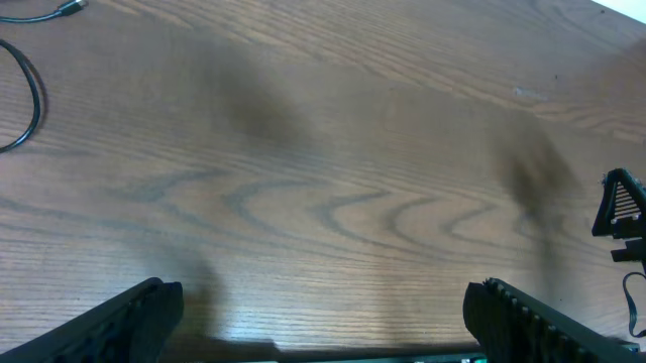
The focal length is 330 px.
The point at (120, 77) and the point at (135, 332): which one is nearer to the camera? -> Should be the point at (135, 332).
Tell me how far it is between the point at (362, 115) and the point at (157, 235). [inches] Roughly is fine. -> The distance is about 12 in.
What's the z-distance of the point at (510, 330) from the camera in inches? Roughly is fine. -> It's roughly 3 in from the lens.
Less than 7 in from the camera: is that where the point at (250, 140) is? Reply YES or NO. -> NO.
